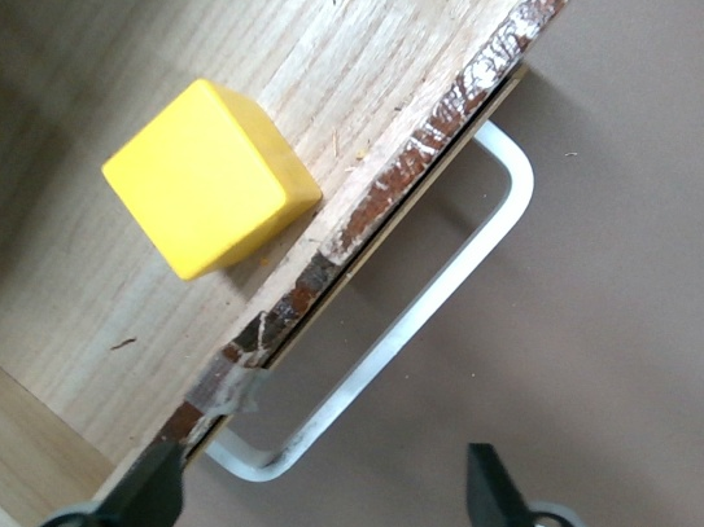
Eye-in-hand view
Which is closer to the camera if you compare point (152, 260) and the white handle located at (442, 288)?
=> The white handle located at (442, 288)
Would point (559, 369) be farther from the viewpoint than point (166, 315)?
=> Yes
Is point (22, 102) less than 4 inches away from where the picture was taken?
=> No
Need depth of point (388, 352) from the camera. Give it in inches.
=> Approximately 7.6 inches
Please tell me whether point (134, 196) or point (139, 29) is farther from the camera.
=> Point (139, 29)
